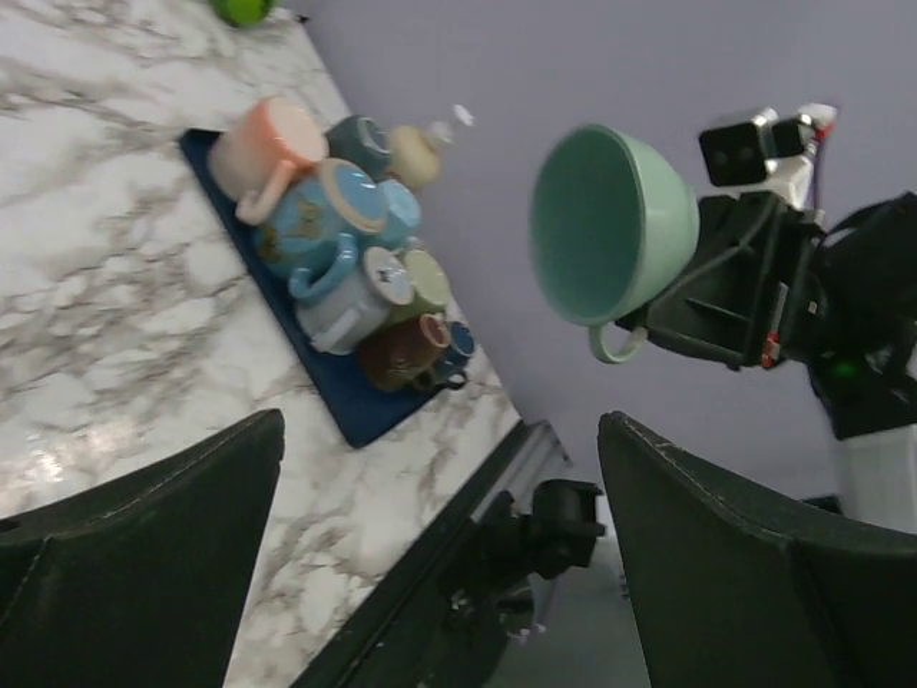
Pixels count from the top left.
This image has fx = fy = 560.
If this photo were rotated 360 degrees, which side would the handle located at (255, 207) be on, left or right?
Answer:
left
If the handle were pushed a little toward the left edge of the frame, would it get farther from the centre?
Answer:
yes
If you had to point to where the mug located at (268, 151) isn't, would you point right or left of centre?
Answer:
right
